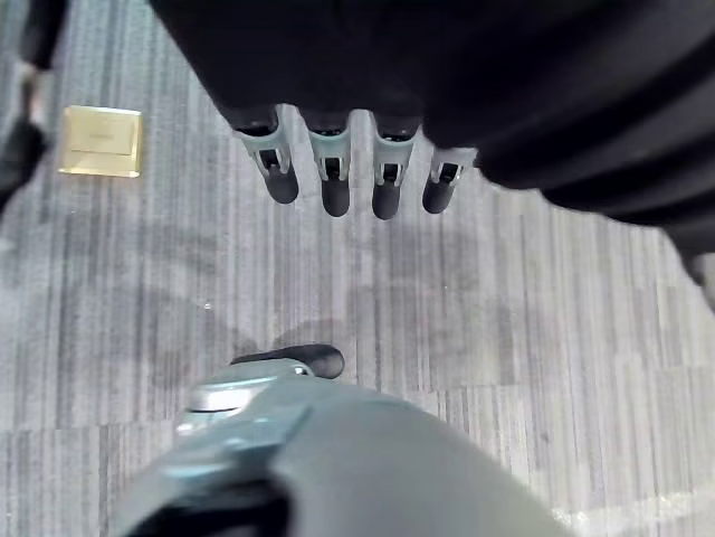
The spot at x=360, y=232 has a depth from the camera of 61.9cm.
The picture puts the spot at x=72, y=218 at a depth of 52.0cm.
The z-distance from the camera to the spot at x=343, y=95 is 7.6cm.
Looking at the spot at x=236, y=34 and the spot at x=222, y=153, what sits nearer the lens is the spot at x=236, y=34.
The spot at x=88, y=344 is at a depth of 51.6cm.
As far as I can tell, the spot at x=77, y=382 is 51.0cm from the camera.
